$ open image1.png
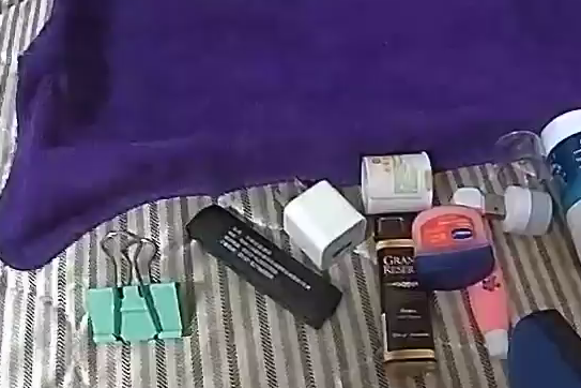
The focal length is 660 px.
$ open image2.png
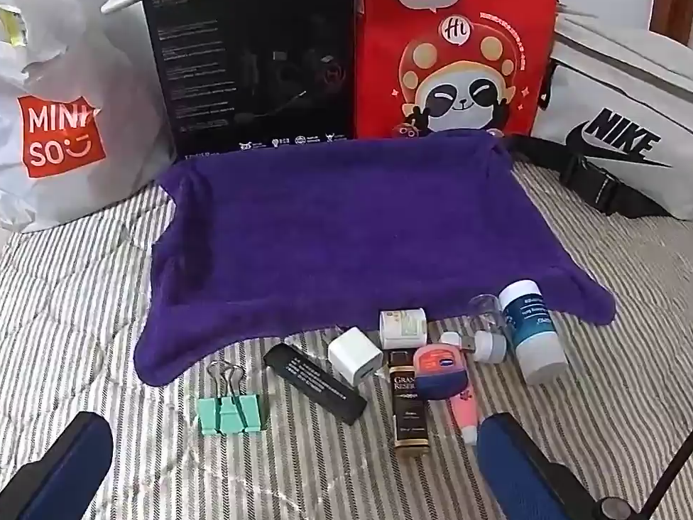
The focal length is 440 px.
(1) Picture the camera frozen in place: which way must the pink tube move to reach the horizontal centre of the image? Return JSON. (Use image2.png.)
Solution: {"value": "left"}
